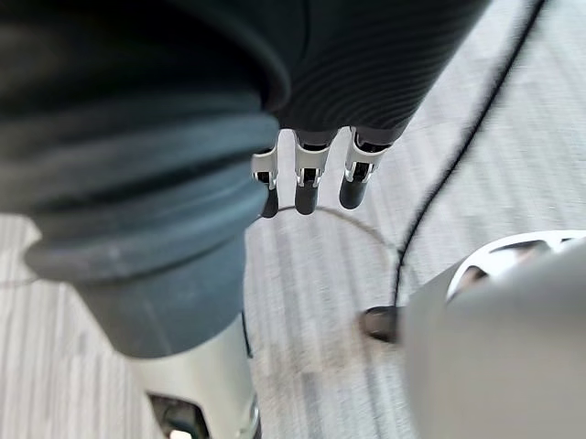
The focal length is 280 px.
What is the distance between the camera and the spot at (x=473, y=168)? Use centimeters. -> 51.3
From where this photo was taken, how far away is the spot at (x=461, y=380)? Use centimeters. -> 18.0
Estimate how far the spot at (x=413, y=109) lies from the spot at (x=62, y=332) in the physical scene. Use centimeters. -> 97.4
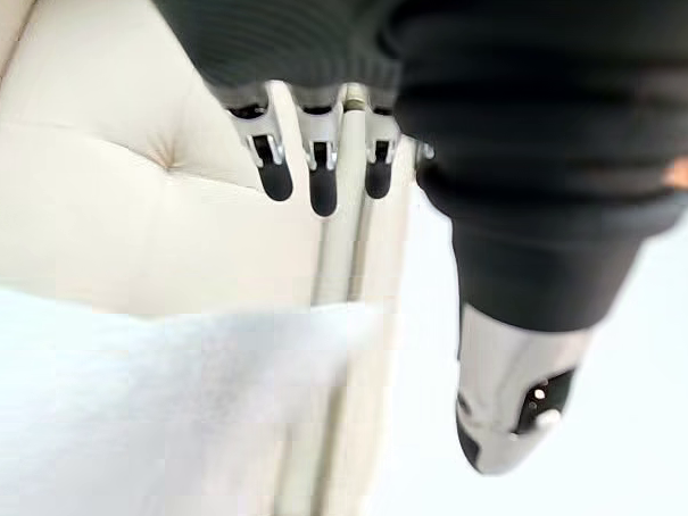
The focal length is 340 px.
What is the distance between the camera and the spot at (x=318, y=165)? Use centimeters. -> 17.2
From where this photo was taken, how far away is the spot at (x=545, y=313)? Use centimeters. -> 6.5
Estimate how far the spot at (x=545, y=313) lies from the spot at (x=316, y=169) in the physical scene. Use centimeters. -> 13.2
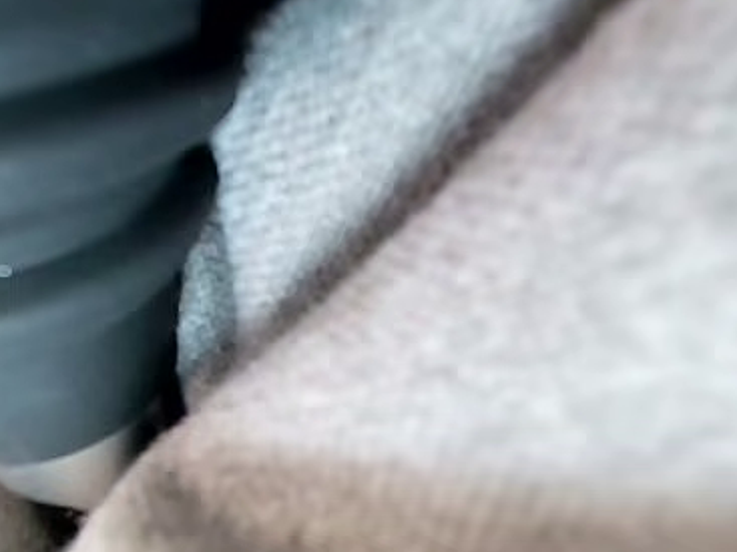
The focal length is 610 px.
What is the distance between the camera and the spot at (x=719, y=269)? Use centimeters. -> 3.1
From where this photo was taken, how far away is the spot at (x=607, y=155)? Use centimeters. -> 3.3
Estimate how far the spot at (x=719, y=269) lies from the spot at (x=480, y=255) in the physical scene. Use centimeters. -> 1.2
